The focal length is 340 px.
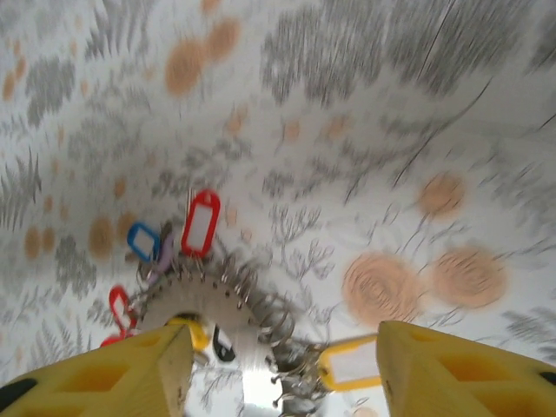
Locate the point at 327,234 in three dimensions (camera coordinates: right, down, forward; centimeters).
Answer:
(2.6, 1.4, 18.9)

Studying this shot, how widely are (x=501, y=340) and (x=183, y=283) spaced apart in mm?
183

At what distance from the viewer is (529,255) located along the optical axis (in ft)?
0.46

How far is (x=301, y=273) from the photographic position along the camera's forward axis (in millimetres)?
197

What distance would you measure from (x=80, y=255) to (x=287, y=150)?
0.828 ft

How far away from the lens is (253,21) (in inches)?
9.05

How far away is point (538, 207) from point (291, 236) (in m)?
0.12

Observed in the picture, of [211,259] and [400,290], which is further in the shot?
[211,259]

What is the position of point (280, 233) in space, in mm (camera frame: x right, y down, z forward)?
(0, 15, 207)

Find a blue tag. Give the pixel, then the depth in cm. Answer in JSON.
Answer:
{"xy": [142, 241], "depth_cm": 27.9}

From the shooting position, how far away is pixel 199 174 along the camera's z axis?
249 mm

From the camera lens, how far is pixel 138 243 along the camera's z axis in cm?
28.1

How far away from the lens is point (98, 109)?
0.33 meters

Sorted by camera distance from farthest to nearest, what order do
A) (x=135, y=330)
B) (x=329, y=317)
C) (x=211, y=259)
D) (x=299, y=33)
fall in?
(x=135, y=330) → (x=211, y=259) → (x=299, y=33) → (x=329, y=317)

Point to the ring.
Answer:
[208, 300]

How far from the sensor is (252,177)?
22.1 cm

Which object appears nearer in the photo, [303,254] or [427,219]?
[427,219]

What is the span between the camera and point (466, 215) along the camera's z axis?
0.501 feet

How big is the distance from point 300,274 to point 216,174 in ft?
0.31
